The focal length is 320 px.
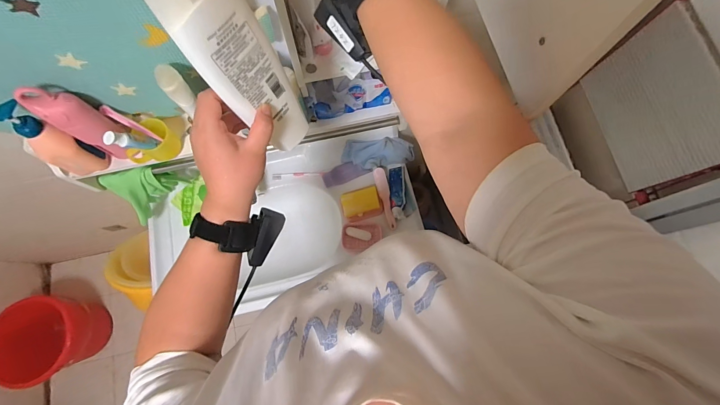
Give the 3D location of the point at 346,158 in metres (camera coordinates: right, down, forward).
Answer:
(-0.044, -0.145, 1.049)

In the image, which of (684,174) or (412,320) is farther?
(684,174)

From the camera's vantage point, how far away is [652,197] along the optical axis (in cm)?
53.9

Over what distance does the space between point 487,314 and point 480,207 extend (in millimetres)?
78

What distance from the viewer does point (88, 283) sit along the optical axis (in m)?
1.787

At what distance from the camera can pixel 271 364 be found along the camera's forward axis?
0.834 feet

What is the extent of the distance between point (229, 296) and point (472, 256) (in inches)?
10.83

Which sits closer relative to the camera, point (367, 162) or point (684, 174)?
point (684, 174)

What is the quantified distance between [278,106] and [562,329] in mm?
327

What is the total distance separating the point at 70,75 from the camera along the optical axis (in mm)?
606

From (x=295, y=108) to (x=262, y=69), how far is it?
0.067 metres

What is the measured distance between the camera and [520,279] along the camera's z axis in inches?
8.31

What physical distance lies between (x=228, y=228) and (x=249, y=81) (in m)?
0.154

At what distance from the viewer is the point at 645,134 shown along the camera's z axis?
1.688 ft

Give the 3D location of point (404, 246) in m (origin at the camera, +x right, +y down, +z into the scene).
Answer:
(0.043, 0.043, 0.311)

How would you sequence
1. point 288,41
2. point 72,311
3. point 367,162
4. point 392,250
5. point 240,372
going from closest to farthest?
point 240,372 < point 392,250 < point 288,41 < point 367,162 < point 72,311

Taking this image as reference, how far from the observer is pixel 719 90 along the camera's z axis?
413 millimetres

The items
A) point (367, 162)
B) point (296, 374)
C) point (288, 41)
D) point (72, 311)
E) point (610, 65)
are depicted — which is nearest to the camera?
point (296, 374)

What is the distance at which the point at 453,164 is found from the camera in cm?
27.5

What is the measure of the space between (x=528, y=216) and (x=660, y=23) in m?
0.483

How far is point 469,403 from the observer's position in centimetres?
17.9

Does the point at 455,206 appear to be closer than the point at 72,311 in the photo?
Yes

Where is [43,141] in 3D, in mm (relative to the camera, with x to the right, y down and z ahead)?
(-580, -112, 586)
